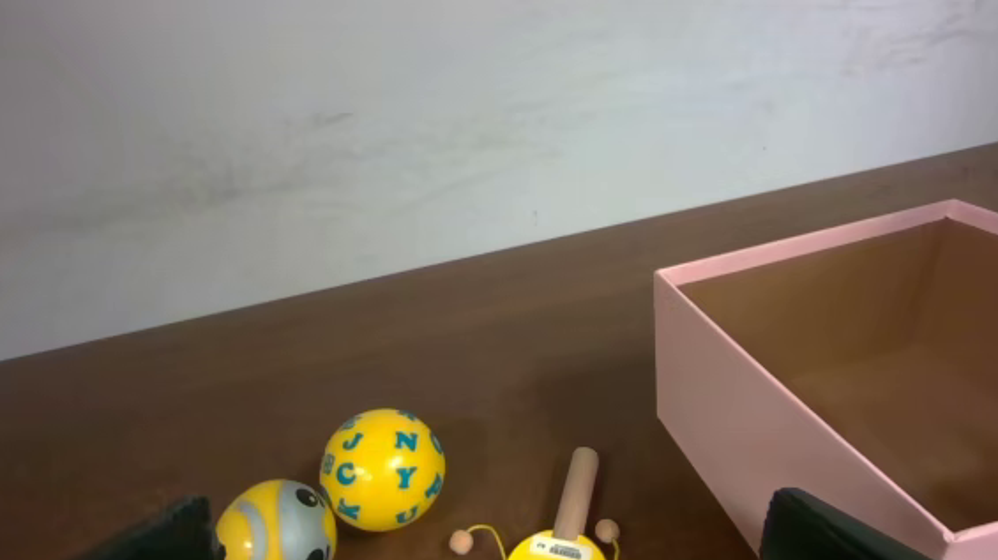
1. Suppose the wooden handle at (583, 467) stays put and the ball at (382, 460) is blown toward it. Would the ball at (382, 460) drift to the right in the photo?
Yes.
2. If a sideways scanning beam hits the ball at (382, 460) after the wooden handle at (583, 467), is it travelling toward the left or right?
Left.
